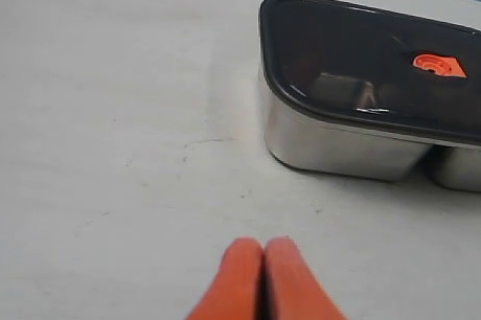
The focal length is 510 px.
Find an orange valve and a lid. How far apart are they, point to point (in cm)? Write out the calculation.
Orange valve: pixel (442, 66), depth ≈ 38.7 cm
Lid: pixel (352, 65), depth ≈ 35.7 cm
Gap across the image ≈ 7.3 cm
Depth gap = 38.7 - 35.7 = 3.0 cm
Total distance = √(gap across the image² + depth gap²) = √(7.3² + 3.0²) = 7.9 cm
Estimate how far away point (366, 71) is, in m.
0.354
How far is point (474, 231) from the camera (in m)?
0.362
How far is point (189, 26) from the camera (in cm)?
46.7
